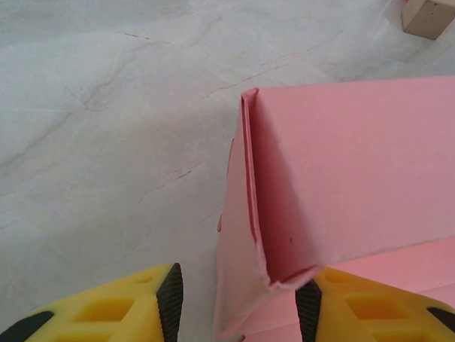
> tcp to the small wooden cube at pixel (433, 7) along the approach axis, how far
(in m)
0.196
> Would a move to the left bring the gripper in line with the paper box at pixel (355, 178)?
No.
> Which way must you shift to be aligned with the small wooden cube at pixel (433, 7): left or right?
right
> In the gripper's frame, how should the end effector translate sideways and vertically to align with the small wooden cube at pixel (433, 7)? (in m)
right 0.156; up 0.085
